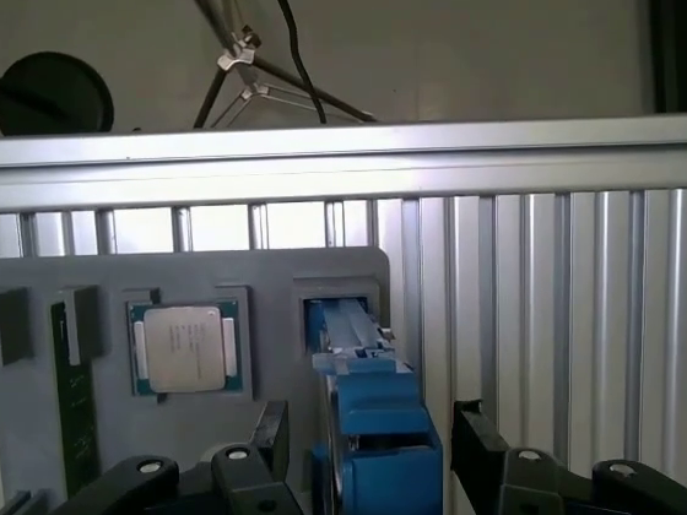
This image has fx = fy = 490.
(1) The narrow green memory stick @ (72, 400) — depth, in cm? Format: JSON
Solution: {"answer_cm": 23.2}
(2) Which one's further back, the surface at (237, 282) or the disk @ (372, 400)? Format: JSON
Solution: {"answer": "surface at (237, 282)"}
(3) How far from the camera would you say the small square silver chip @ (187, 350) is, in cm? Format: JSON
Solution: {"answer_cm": 23.5}
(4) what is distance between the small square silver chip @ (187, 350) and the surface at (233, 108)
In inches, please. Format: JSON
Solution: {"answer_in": 34.9}
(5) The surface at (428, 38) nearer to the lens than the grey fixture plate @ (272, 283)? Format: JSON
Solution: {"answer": false}
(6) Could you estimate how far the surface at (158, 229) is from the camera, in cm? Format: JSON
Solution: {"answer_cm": 25.8}
